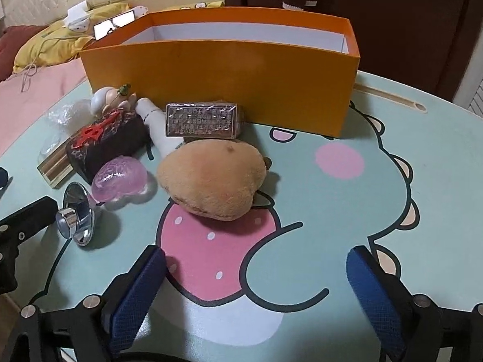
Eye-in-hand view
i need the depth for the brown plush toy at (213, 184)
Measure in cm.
11.3cm

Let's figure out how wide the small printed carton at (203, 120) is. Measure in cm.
2.0cm

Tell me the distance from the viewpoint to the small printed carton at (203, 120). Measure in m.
0.130m

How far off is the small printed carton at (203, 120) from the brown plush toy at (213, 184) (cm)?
3.9cm

